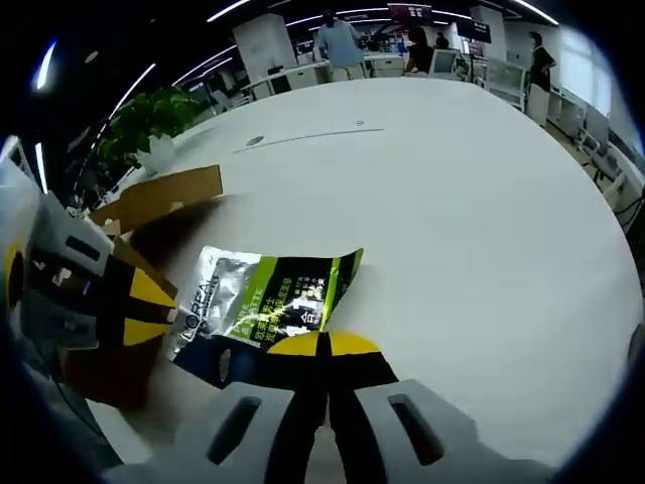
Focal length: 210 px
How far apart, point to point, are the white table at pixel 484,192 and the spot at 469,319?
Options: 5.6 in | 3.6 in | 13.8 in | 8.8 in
5.6 in
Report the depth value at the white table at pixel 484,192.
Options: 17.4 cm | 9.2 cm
17.4 cm
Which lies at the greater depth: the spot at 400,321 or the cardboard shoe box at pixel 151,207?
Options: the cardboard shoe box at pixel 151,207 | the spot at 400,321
the cardboard shoe box at pixel 151,207
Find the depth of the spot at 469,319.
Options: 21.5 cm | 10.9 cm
10.9 cm
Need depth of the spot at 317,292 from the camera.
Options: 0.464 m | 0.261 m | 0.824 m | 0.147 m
0.147 m
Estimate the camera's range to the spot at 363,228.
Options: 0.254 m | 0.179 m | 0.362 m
0.179 m
